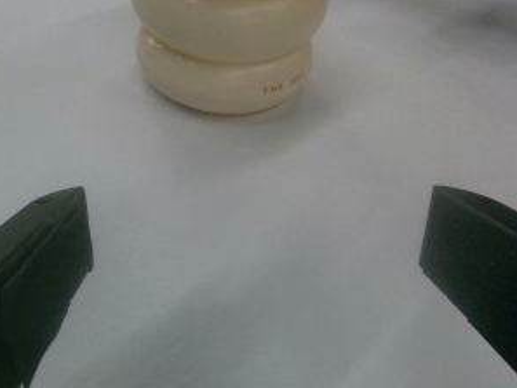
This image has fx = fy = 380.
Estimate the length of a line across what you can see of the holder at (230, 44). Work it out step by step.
True span ≈ 9.2 cm
Edges: (136, 42), (310, 42)
Span in pixels = 310 - 136 = 174 px
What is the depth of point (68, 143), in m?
0.189
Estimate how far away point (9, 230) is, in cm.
7.0
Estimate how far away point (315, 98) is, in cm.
22.9
